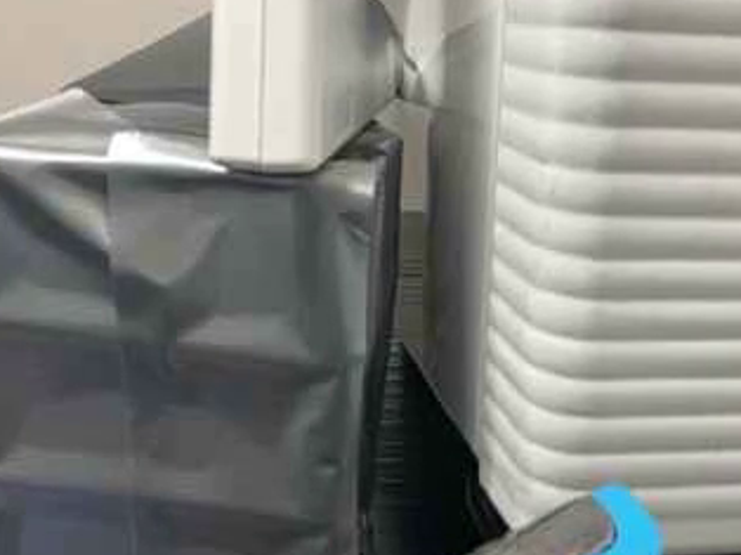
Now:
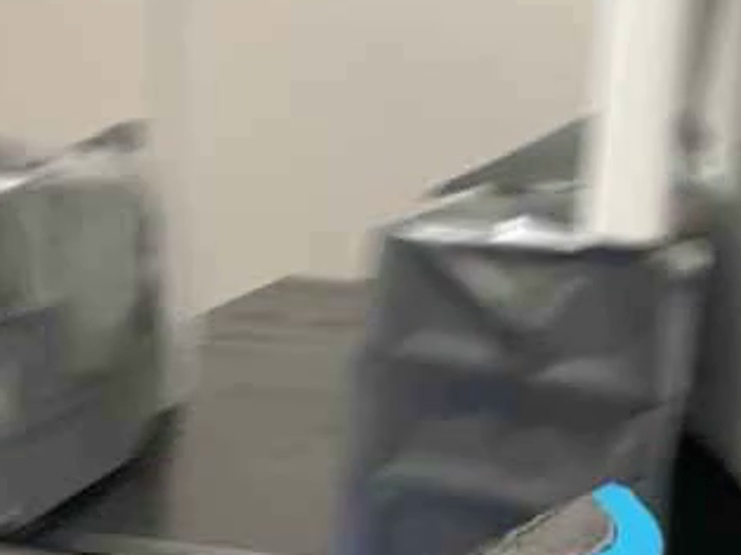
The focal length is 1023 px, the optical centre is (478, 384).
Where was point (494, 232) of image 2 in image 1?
[100, 151]
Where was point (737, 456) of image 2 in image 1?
[469, 419]
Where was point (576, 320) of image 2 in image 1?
[225, 266]
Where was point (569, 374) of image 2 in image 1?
[222, 337]
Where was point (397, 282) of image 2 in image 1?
out of view
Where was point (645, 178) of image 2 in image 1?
[291, 75]
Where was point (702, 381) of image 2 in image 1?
[429, 322]
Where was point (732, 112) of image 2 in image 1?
out of view
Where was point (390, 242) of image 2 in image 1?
out of view
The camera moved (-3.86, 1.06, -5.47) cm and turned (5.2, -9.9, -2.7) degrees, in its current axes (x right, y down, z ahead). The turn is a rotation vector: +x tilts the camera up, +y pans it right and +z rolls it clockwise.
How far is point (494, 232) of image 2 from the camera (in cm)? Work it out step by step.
Match in image 1: (100, 151)
Lens distortion: small
Without the rotation = (100, 151) rotated by (-5.2, 9.9, 2.7) degrees = (303, 243)
Parallax in x = 303 - 494 = -191 px
Pixels from centre = 303 - 478 = -175 px
Depth = (focal length * move right - pixels from centre * move ahead) / parallax = (1023 * (-3.86) - (-175) * (-5.47)) / (-191) = (-3948.78 - 957.25) / (-191) = -4906.03 / (-191) = 25.7 cm
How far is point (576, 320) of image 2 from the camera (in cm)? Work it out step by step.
Match in image 1: (225, 266)
Lens distortion: small
Without the rotation = (225, 266) rotated by (-5.2, 9.9, 2.7) degrees = (411, 354)
Parallax in x = 411 - 576 = -165 px
Pixels from centre = 411 - 478 = -67 px
Depth = (focal length * move right - pixels from centre * move ahead) / parallax = (1023 * (-3.86) - (-67) * (-5.47)) / (-165) = (-3948.78 - 366.49) / (-165) = -4315.27 / (-165) = 26.2 cm
